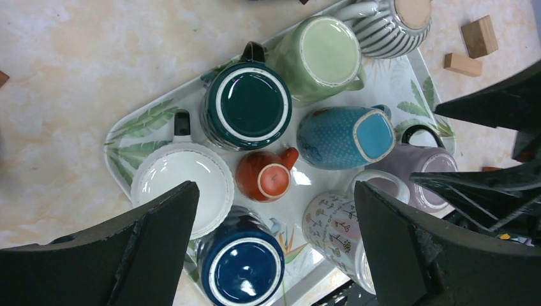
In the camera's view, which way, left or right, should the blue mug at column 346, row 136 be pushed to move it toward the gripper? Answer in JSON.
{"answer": "left"}
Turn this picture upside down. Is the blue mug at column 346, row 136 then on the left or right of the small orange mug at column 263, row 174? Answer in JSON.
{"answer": "left"}
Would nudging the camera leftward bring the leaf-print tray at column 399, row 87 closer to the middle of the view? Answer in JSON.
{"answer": "no"}
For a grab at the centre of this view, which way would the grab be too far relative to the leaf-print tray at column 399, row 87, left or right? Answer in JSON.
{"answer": "left"}
